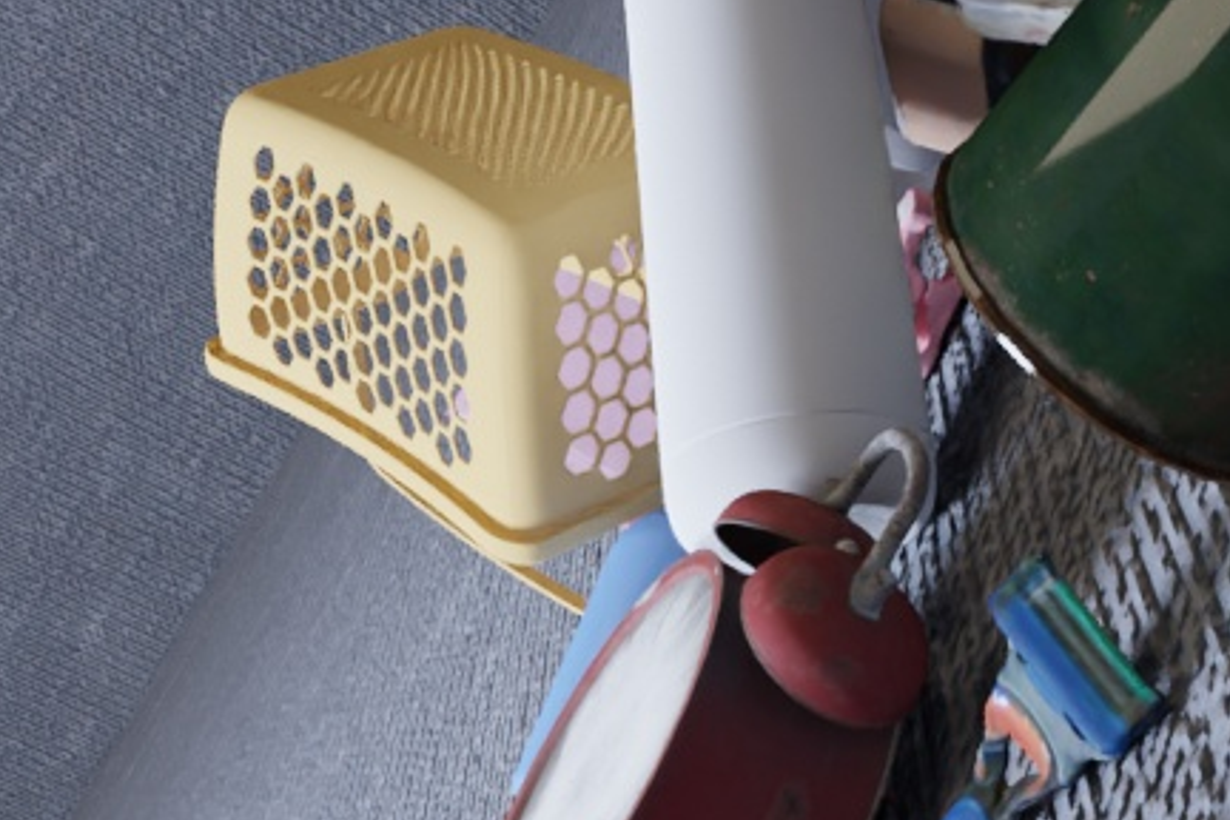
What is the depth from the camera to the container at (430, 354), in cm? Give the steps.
Opposite edges: (526, 43), (530, 588)
Actual span parallel to the image plane ~ 17.6 cm
Span in pixels = sqrt((530 - 526)**2 + (588 - 43)**2) = 545 px
Focal length ~ 2610 px
Distance = focal length * actual span / span in pixels = 2610 * 17.6 / 545 = 84.3 cm
